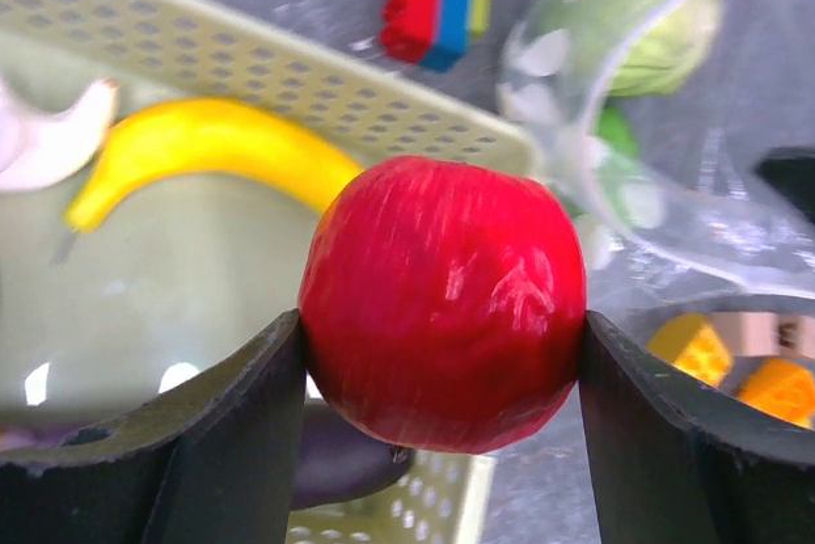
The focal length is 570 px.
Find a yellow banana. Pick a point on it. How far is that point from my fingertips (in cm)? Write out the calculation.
Where the fingertips would meet: at (447, 327), depth ≈ 14.9 cm
Yellow banana: at (207, 133), depth ≈ 25.1 cm
Forward = object depth - fingertip depth = 25.1 - 14.9 = 10.2 cm
Right of the fingertips ≈ -10.8 cm
Down from the fingertips ≈ -7.3 cm
Total distance = √(forward² + right² + down²) = √(10.2² + (-10.8)² + (-7.3)²) = 16.6 cm
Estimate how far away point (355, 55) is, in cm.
31.9
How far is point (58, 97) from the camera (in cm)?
25.6
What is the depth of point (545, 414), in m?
0.133
